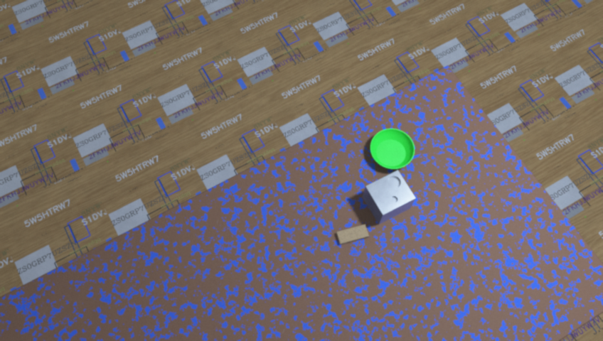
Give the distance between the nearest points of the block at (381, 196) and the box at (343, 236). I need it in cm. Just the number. 2.3
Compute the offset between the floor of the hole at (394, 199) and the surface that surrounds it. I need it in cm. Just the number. 0.4
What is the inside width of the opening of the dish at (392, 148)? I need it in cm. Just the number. 7.7
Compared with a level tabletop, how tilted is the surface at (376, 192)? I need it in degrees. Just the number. 0
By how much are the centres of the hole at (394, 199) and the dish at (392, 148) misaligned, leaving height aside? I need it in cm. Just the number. 11.0
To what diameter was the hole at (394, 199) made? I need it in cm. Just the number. 1.2
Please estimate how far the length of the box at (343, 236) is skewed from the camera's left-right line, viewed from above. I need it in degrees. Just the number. 15
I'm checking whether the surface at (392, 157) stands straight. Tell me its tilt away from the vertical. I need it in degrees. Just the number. 90
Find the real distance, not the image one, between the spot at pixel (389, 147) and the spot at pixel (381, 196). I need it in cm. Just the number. 12.9
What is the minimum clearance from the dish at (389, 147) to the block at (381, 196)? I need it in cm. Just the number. 1.5
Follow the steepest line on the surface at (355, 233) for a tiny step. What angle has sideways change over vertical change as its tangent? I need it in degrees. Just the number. 90
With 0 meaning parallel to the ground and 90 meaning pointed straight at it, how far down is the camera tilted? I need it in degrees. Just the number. 68
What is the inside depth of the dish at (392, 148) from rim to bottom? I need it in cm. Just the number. 2.0
